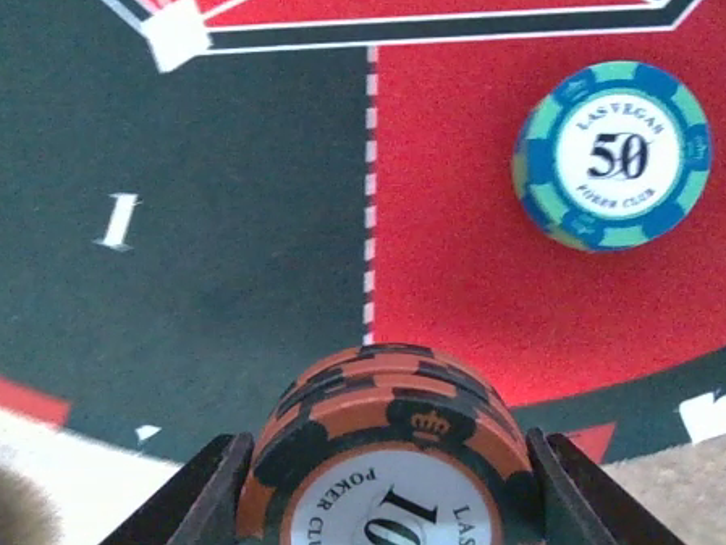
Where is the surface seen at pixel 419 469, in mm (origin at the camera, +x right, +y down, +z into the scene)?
(7, 24, 77)

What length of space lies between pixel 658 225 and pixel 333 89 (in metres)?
0.08

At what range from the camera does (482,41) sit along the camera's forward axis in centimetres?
14.1

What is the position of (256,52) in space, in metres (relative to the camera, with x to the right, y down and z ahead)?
(-0.025, -0.051, 0.144)

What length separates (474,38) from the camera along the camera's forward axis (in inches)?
5.57

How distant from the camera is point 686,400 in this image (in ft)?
0.50

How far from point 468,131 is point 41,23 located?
0.335ft

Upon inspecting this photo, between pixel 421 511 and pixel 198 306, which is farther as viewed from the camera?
pixel 198 306

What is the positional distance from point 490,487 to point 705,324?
98 mm

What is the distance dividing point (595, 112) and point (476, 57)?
1.17 inches

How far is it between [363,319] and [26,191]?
86mm

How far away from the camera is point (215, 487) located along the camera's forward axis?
0.07m

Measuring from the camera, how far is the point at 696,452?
15.6 cm

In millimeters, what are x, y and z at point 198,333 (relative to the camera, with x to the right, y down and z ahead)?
(-40, 15, 154)

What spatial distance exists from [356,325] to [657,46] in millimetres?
95

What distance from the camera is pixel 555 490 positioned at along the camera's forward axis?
7.2 cm

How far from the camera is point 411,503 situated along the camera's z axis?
0.08m

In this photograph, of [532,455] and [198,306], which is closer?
[532,455]

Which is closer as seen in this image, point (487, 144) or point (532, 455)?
point (532, 455)

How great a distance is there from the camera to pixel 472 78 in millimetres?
143

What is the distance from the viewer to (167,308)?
15.3 centimetres
